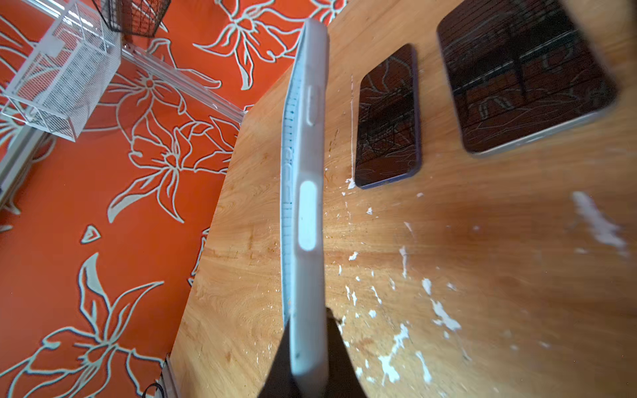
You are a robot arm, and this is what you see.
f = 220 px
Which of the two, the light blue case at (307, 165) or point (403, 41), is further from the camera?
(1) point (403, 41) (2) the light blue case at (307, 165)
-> (1) point (403, 41)
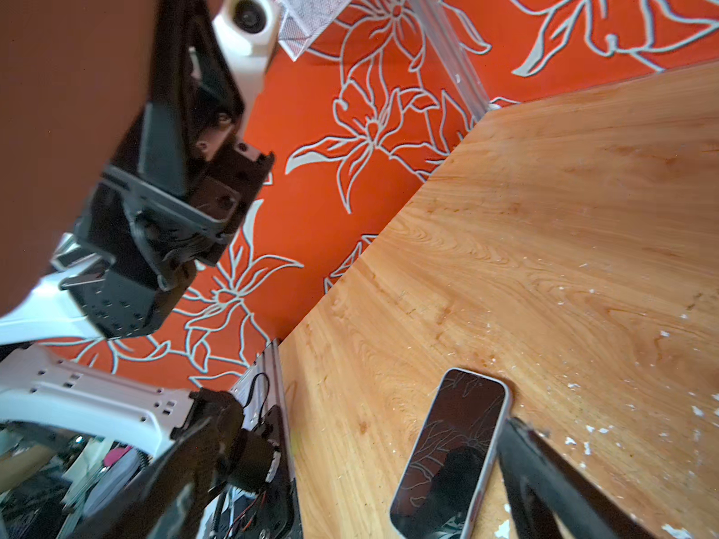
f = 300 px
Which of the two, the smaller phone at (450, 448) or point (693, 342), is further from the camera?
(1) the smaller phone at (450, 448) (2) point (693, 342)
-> (1) the smaller phone at (450, 448)
